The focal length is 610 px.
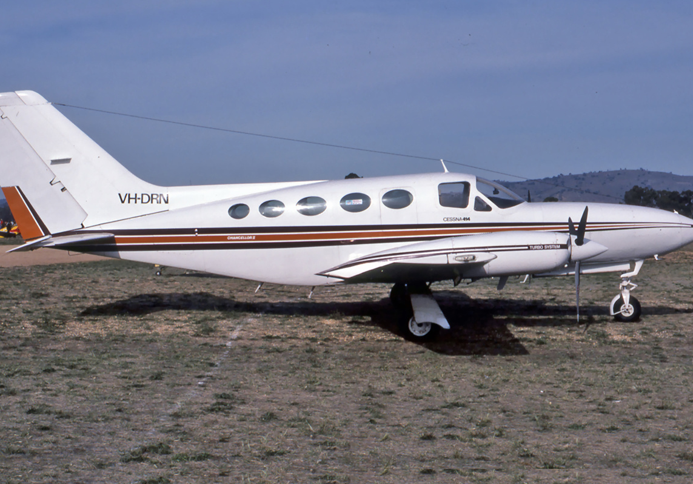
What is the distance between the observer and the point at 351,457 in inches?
234

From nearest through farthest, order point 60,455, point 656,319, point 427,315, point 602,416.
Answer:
point 60,455 → point 602,416 → point 427,315 → point 656,319

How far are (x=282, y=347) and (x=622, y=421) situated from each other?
20.2ft

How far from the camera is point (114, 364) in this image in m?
9.86

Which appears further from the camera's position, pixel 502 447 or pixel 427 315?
pixel 427 315

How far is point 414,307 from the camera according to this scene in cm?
1184

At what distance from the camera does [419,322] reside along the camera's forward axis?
1135 centimetres

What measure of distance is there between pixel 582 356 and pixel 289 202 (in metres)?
6.38

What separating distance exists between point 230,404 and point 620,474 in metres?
4.57

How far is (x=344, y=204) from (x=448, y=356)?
3866mm

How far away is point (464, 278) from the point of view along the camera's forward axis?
12.0m

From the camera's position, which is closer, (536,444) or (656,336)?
(536,444)

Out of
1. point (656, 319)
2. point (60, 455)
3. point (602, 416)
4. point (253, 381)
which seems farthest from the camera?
point (656, 319)

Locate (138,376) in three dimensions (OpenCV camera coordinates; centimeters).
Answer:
(-316, 204, 920)

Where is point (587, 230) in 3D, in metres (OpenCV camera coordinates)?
(4.98, -0.24, 12.68)

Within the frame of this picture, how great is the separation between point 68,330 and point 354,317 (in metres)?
6.23

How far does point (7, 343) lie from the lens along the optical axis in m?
11.1

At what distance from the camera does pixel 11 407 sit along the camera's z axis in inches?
292

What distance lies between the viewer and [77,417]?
713 centimetres

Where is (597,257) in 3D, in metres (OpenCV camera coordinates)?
(5.13, 0.32, 12.56)

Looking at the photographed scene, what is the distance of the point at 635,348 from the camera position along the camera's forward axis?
36.4 feet

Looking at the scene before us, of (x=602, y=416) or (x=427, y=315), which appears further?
(x=427, y=315)

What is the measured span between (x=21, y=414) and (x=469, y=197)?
8.87 meters
